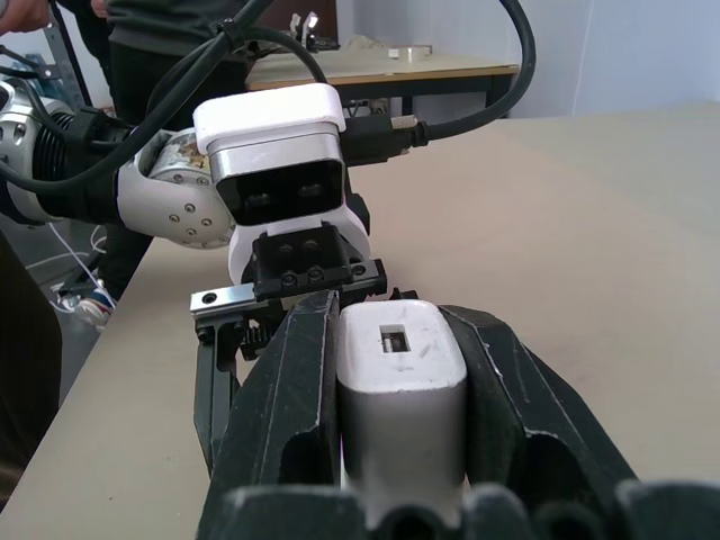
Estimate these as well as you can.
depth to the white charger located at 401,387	7.2 cm
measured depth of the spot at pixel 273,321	18.0 cm
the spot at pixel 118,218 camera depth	26.3 cm
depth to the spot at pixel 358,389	7.2 cm
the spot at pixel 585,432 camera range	6.0 cm
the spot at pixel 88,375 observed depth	22.9 cm
